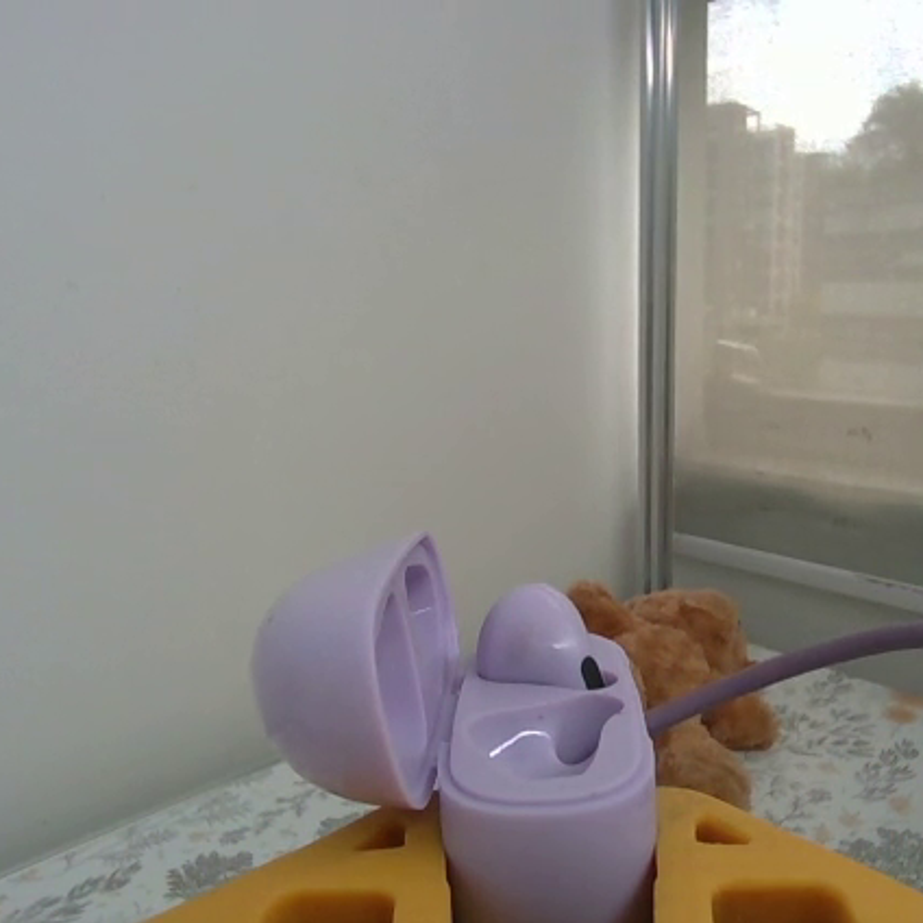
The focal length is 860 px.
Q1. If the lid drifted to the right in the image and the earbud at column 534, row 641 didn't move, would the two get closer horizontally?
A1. yes

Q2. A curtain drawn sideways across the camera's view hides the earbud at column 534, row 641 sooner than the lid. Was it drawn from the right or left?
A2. right

